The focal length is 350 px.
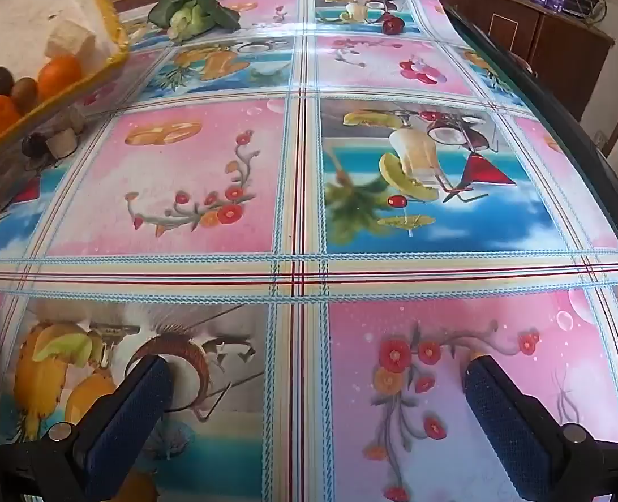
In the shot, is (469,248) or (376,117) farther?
(376,117)

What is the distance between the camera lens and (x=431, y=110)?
0.212 metres

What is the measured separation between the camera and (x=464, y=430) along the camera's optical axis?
9.6cm

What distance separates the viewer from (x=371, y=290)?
0.430ft

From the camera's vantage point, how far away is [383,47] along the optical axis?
28.9 cm

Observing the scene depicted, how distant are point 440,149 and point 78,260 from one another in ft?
0.661

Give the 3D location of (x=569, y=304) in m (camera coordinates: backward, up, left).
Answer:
(-0.122, -0.023, -0.116)

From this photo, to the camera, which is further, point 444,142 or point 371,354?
point 444,142

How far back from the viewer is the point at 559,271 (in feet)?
0.437

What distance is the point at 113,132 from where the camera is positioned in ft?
0.678

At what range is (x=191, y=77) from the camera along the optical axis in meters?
0.251

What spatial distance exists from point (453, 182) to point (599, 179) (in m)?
0.120

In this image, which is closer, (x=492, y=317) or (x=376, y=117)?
(x=492, y=317)

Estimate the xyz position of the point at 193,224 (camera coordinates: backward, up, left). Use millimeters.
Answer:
(-153, 12, 53)

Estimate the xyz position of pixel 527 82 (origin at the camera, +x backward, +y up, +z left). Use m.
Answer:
(-0.245, 0.156, -0.199)

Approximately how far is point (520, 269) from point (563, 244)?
0.123ft

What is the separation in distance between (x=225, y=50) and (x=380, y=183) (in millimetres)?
233

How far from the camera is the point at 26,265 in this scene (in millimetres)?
140

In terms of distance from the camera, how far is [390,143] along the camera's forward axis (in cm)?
18.8

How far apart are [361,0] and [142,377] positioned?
470 mm

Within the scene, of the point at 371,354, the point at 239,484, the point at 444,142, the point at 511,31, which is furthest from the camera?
the point at 511,31

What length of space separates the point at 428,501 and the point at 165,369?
9.6 centimetres

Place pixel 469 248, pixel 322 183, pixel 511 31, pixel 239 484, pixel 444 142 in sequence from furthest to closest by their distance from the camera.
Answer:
1. pixel 511 31
2. pixel 444 142
3. pixel 322 183
4. pixel 469 248
5. pixel 239 484
